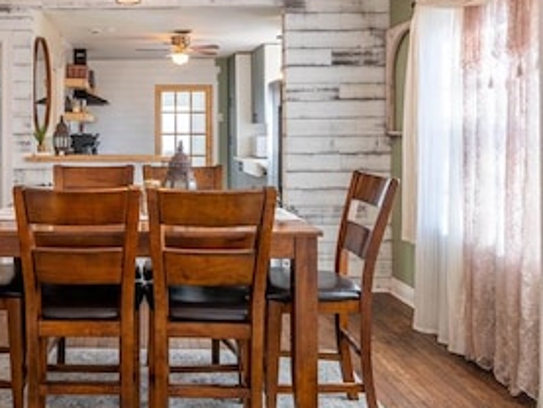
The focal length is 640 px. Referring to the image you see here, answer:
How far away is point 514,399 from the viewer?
3296mm

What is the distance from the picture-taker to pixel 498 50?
3.46m

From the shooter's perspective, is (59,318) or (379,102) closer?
(59,318)

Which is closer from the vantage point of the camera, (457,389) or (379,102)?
(457,389)

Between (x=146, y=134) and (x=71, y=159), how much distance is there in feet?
16.0

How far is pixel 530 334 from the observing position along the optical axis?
3232 millimetres

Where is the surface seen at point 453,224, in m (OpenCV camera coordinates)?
(0.97, 0.10, 3.89)

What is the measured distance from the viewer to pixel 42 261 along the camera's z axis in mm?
1987

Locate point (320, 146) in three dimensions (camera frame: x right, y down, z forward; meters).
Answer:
(0.35, -0.45, 5.07)

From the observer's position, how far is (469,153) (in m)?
3.78

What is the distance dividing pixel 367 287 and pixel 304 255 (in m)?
0.40

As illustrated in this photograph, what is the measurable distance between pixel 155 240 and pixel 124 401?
0.55 metres

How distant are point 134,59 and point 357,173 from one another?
679 centimetres

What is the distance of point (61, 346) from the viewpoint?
3.01m

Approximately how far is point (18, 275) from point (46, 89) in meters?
3.10

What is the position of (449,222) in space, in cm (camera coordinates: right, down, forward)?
(96, 9, 393)

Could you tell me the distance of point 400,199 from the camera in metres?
4.80

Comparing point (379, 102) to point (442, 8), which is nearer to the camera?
point (442, 8)

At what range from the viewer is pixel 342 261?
10.3ft

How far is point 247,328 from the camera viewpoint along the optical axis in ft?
7.17

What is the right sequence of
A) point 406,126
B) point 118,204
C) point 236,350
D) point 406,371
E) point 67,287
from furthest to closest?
point 406,126, point 406,371, point 236,350, point 67,287, point 118,204

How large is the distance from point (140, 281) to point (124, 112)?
7.04 metres

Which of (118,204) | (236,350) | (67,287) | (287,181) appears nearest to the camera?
(118,204)
